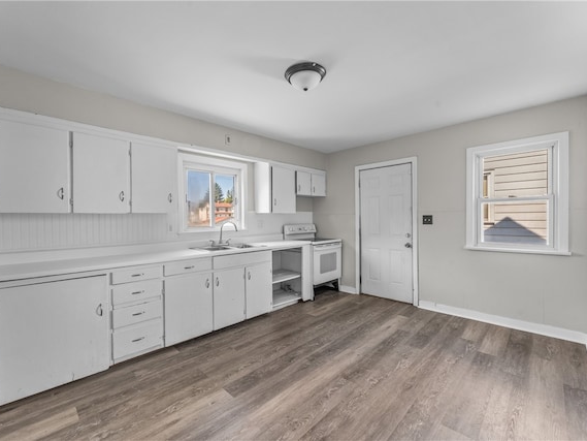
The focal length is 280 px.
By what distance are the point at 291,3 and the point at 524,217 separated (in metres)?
3.55

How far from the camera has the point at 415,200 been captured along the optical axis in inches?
155

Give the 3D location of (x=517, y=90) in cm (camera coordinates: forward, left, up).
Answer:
(269, -210, 123)

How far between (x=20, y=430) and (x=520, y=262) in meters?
4.55

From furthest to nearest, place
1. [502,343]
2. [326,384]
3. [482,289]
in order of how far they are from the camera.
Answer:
[482,289] > [502,343] > [326,384]

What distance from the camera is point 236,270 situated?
318cm

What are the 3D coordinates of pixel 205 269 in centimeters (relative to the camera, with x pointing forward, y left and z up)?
(289, 94, -52)

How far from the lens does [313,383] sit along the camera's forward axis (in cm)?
214

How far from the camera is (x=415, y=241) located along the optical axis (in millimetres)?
3960

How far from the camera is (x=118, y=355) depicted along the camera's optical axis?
2273 millimetres

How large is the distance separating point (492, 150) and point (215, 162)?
3409mm

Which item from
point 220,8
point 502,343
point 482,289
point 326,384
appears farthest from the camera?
point 482,289

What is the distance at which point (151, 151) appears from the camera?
9.07ft

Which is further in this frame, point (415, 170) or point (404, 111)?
point (415, 170)

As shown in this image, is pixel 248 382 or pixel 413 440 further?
pixel 248 382

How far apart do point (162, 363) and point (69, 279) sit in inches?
41.3

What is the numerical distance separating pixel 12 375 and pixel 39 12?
2.33 metres

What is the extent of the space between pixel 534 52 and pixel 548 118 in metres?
1.32

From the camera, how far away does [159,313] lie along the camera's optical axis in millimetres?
2520

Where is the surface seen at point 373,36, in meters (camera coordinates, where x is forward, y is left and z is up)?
(1.86, -0.53, 1.22)

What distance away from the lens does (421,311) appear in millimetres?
3764

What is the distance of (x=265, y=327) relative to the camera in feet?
10.4

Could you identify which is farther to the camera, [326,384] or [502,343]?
[502,343]
